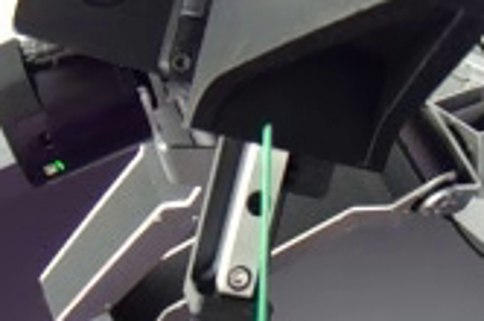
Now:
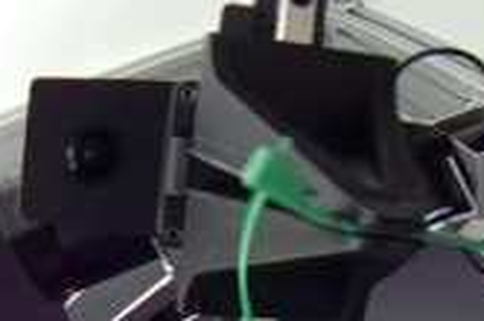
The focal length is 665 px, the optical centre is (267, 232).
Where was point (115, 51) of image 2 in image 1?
hidden
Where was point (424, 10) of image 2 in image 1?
out of view
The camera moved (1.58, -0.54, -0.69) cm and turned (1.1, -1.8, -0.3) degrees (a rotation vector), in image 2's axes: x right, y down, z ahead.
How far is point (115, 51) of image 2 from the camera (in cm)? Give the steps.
Same point in image 1: hidden, so can't triangulate
Depth ~ 75.6 cm
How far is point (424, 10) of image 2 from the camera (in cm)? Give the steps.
Same point in image 1: out of view, so can't triangulate
Depth ~ 61.9 cm
